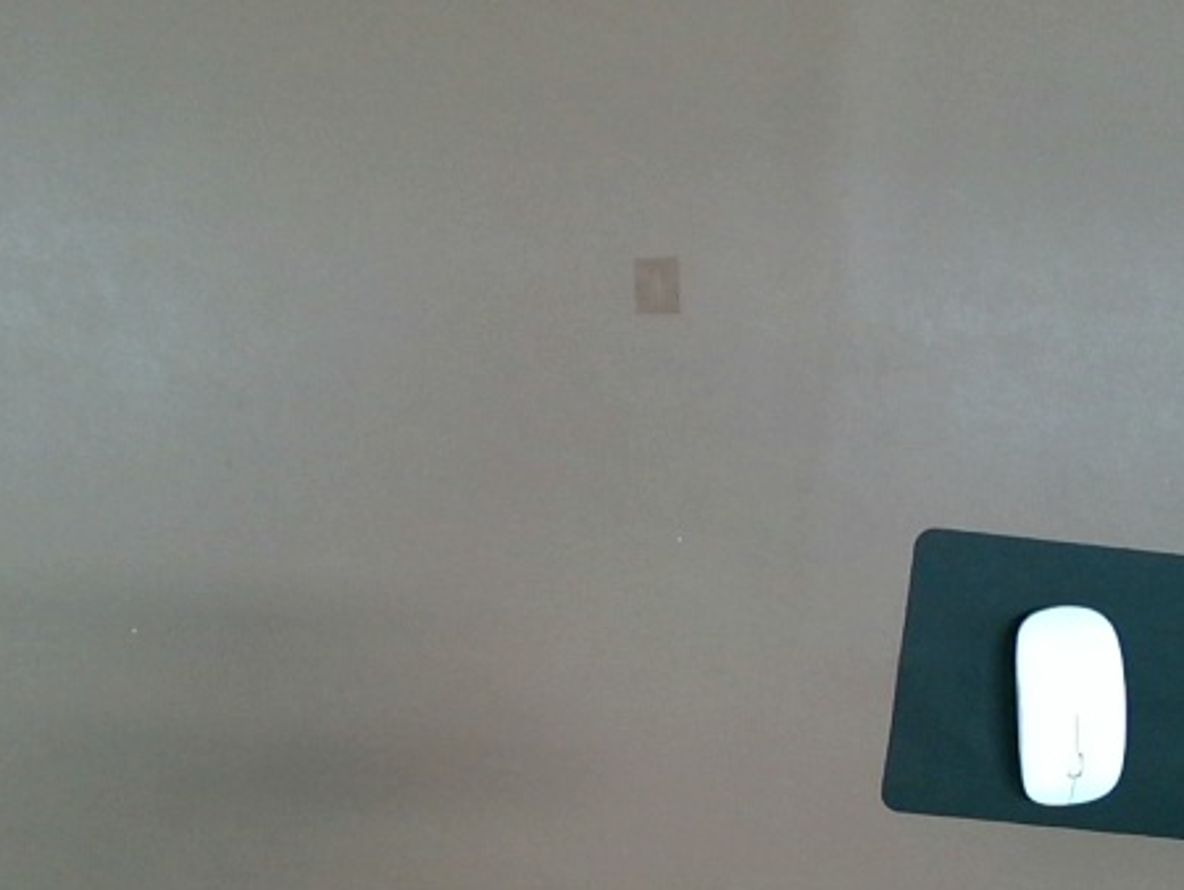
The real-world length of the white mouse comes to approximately 109 millimetres.
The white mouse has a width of 58 millimetres.
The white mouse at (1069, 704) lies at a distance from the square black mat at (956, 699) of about 60 millimetres.
